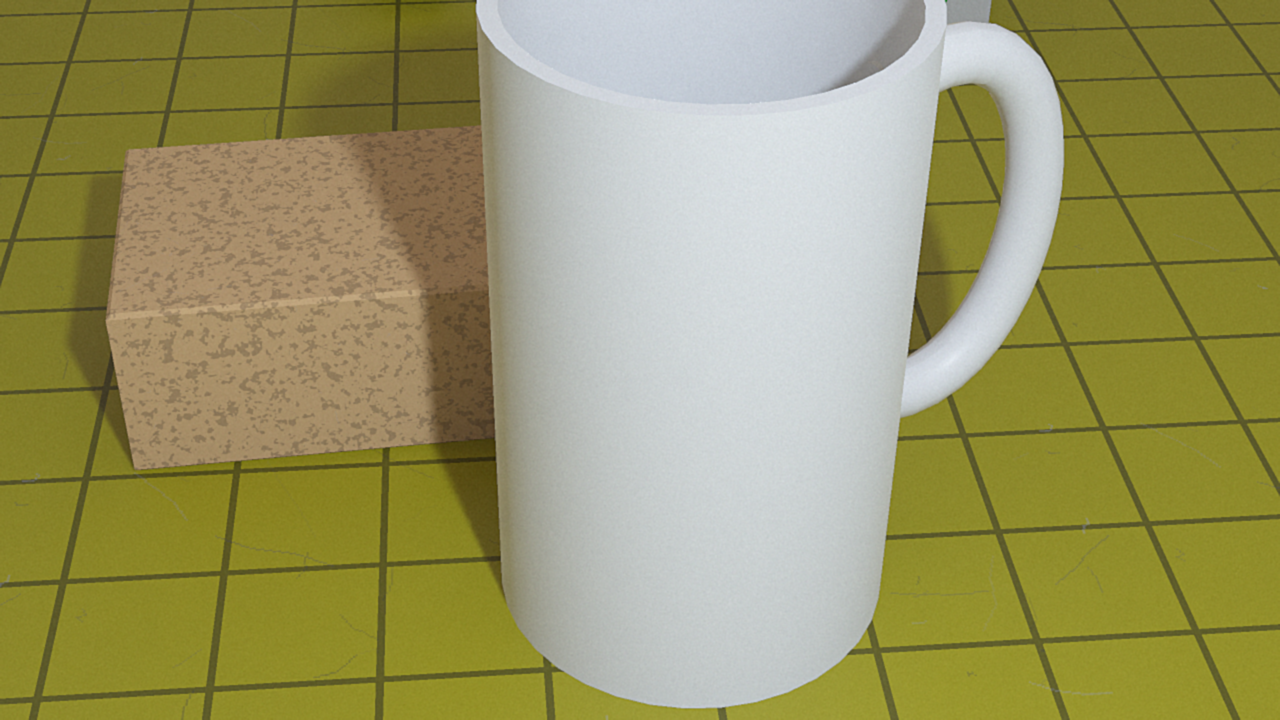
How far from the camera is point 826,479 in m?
0.291

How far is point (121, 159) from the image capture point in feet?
1.481

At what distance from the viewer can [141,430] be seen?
1.159ft

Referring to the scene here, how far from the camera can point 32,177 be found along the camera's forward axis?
44.4cm

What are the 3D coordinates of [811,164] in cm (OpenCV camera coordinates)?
(2.3, -2.6, 25.3)

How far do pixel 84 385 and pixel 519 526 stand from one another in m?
0.118

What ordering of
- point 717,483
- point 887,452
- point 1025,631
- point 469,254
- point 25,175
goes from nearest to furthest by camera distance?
point 717,483 < point 887,452 < point 1025,631 < point 469,254 < point 25,175

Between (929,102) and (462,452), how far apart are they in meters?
0.135

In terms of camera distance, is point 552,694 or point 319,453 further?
point 319,453

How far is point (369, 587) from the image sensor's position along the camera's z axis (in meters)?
0.335

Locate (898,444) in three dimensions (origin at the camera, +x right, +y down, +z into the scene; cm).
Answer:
(5.0, 1.6, 36.8)

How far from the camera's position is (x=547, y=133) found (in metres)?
0.257

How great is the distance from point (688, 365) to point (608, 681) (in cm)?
6.9

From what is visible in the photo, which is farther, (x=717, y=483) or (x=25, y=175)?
(x=25, y=175)

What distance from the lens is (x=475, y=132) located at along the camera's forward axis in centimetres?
39.1

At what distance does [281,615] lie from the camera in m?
0.329

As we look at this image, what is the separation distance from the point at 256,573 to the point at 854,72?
0.451ft

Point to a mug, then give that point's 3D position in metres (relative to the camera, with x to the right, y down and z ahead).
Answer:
(725, 316), at (0.012, -0.006, 0.265)
